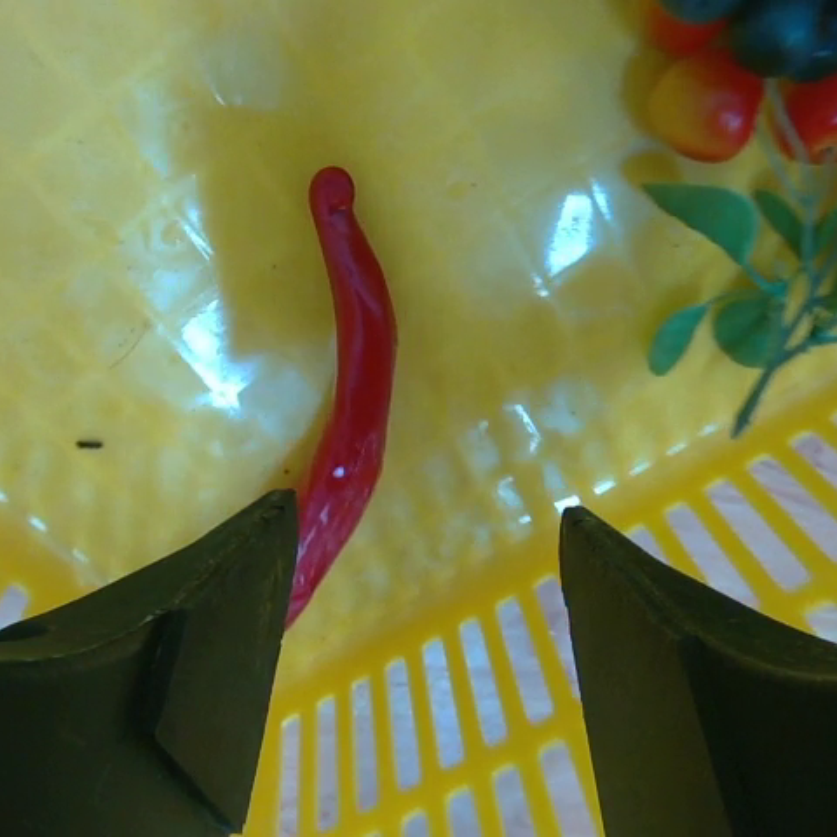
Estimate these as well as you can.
To center on the yellow basket located at (91, 262), the arm must translate left.
To center on the red chili located at (335, 492), the arm must translate left.
Only counting the approach direction, the yellow basket located at (91, 262) is forward of the fingertip plane by fifty-three millimetres.
Along the tool axis, the red chili located at (335, 492) sits beyond the tool tip by twenty millimetres.
